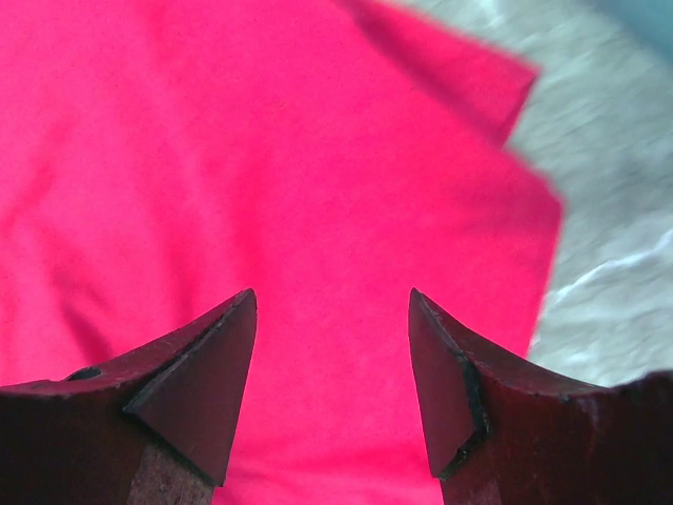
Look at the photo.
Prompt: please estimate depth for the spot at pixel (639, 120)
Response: Approx. 192 mm

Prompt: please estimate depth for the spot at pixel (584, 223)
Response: Approx. 209 mm

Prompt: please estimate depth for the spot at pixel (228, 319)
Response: Approx. 116 mm

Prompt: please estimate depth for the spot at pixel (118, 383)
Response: Approx. 67 mm

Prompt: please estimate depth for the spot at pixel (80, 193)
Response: Approx. 258 mm

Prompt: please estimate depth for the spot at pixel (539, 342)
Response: Approx. 229 mm

